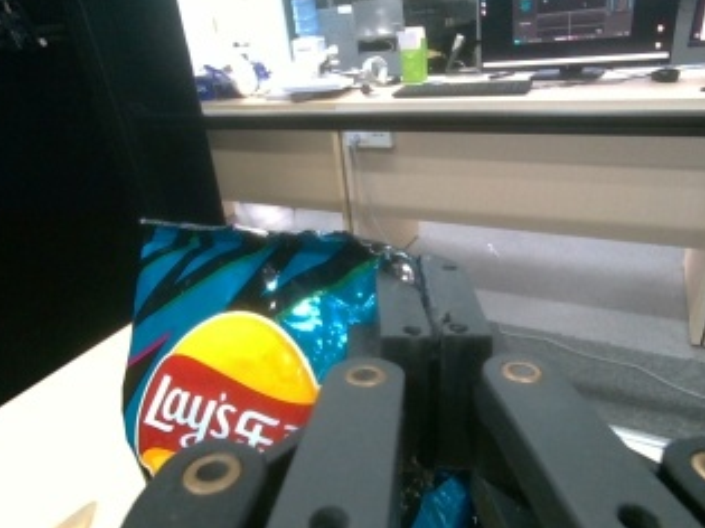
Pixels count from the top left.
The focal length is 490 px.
Q: From the camera's point of view, which is nearer: the point at <565, 361> or the point at <641, 106>?
A: point at <641, 106>
Q: How far is the point at <81, 186> from me, looking through this camera? Use metres.
A: 1.4
Q: Tell me which of the point at <562, 121> and the point at <524, 227> is more distant from the lens.
A: point at <524, 227>
